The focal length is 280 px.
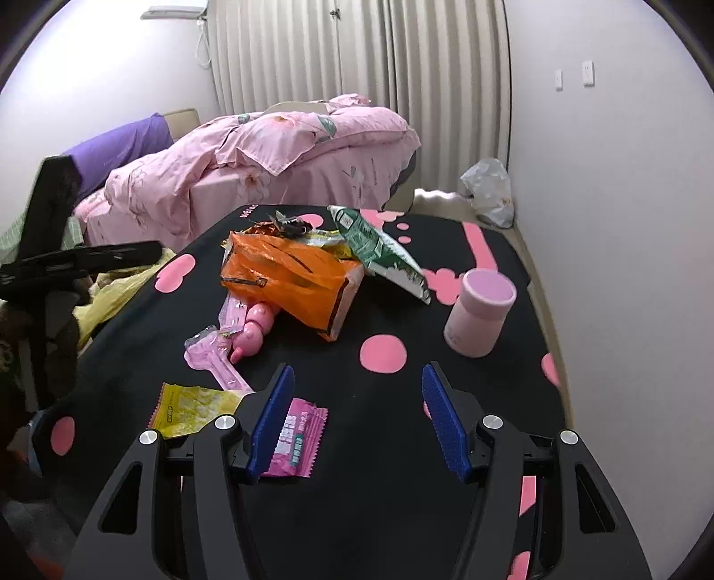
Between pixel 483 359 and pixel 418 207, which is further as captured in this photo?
pixel 418 207

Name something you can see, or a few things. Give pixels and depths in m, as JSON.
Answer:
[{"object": "pink quilt", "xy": [268, 147], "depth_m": 0.464}, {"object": "pink wrapper", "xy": [297, 442], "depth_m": 0.164}, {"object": "pink lidded jar", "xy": [480, 315], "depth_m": 0.209}, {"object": "white plastic bag", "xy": [489, 188], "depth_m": 1.491}]

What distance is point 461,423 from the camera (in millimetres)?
77

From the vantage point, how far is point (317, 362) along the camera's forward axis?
231 mm

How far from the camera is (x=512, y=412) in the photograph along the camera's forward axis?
18.7 centimetres

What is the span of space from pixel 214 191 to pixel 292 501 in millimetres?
674

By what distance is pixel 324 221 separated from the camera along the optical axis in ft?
1.46

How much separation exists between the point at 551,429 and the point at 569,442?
162 millimetres

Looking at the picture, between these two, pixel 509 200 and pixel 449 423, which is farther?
pixel 509 200

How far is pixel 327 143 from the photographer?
532mm

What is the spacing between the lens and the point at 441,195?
2.05m

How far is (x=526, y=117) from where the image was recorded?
3.736 feet

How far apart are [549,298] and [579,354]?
368 millimetres

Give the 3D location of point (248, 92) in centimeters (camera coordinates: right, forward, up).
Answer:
(-103.8, 191.9, 197.7)

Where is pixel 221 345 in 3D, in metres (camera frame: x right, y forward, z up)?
(-0.129, 0.238, -0.043)

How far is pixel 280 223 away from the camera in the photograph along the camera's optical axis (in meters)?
0.35

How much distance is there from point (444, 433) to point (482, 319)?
14.9cm

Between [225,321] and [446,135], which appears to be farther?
[446,135]
